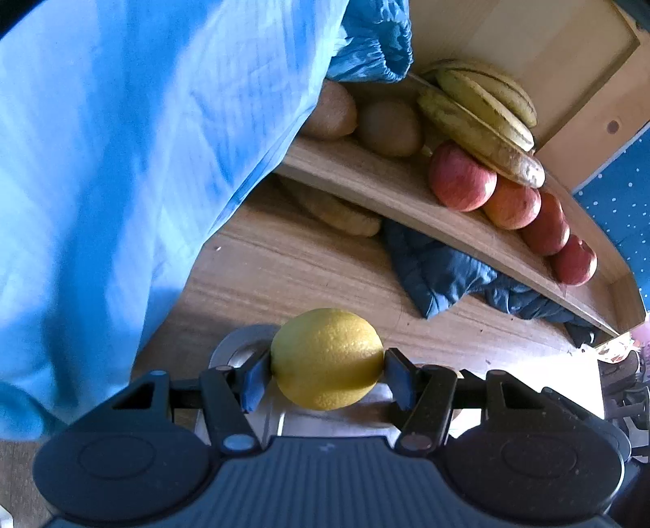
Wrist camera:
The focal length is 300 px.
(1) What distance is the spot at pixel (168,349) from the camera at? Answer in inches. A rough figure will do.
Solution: 7 inches
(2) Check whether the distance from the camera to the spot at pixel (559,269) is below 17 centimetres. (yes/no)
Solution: no
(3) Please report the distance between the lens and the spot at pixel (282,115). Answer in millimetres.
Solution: 148 millimetres
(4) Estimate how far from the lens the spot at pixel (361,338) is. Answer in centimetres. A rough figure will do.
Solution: 14 centimetres
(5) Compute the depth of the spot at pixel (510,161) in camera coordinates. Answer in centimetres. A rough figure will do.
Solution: 19 centimetres
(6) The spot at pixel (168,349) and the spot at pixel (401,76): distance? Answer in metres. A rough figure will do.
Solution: 0.26 metres
